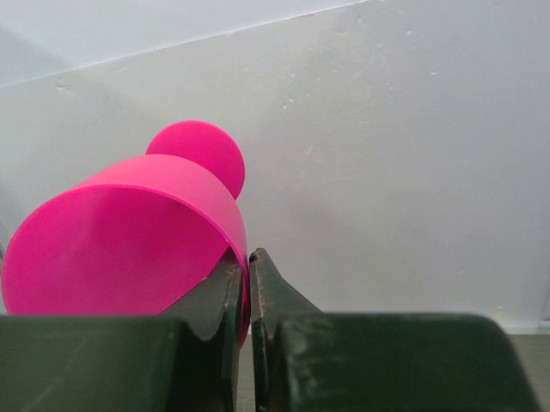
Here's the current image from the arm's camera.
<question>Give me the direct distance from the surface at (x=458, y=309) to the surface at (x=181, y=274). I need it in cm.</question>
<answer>67</answer>
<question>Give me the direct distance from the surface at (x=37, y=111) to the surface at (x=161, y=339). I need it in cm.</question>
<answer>79</answer>
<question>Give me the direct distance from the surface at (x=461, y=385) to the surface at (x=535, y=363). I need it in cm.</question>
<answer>75</answer>
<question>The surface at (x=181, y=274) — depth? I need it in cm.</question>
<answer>17</answer>
